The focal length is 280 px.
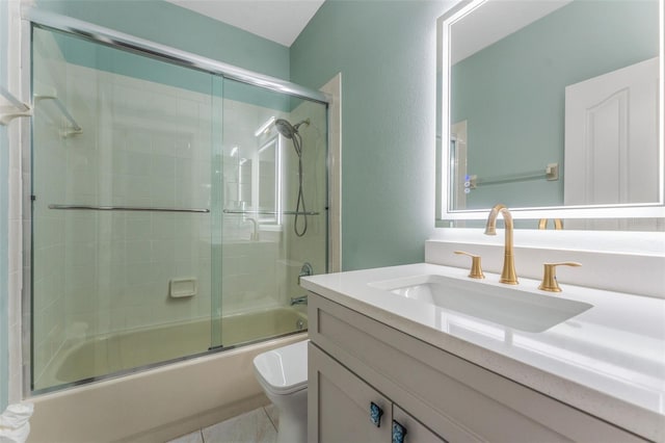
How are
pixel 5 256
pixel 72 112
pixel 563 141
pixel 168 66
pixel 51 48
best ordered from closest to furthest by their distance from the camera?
pixel 563 141
pixel 5 256
pixel 51 48
pixel 72 112
pixel 168 66

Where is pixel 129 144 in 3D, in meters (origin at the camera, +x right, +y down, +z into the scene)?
(-1.29, -0.49, 1.77)

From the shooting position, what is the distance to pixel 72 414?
112 cm

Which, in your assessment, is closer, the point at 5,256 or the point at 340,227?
the point at 5,256

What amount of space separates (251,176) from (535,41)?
1.64 metres

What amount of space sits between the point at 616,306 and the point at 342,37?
175 cm

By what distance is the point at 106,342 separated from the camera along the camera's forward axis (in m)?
1.58

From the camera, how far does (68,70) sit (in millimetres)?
1518

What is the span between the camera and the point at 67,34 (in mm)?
1227

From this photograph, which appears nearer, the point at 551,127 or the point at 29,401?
the point at 551,127

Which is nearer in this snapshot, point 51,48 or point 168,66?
point 51,48

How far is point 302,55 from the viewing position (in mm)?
2104

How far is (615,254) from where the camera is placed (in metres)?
0.67

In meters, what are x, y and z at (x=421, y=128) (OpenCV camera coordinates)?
(0.38, -0.39, 1.17)

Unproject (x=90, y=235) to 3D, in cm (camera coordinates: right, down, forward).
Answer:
(-142, 8, 163)

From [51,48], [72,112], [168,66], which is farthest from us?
[168,66]

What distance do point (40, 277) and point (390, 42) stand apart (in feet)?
6.17

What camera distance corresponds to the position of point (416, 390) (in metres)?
0.50

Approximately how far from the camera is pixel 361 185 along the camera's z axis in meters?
1.51

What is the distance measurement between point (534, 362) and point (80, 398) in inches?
62.7

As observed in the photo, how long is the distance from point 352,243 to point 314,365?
86 cm

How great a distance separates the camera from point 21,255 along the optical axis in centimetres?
109

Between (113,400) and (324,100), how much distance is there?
1.87 m
